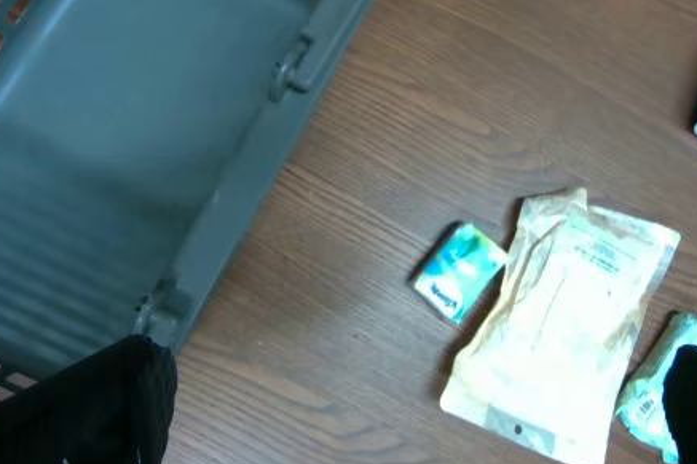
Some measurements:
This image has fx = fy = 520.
Which side of the photo is the beige pouch not on, left or right? Answer: left
Swinging the camera to the right, is the beige pouch lost from view earlier or later than the middle of the current shot? Answer: later
Should the camera swing left or right to carry the small teal packet located at (466, 262) away from the centre of the view? Answer: left
From the camera's point of view, which way should the gripper move to reach the small teal packet located at (466, 262), right or left? Answer: right
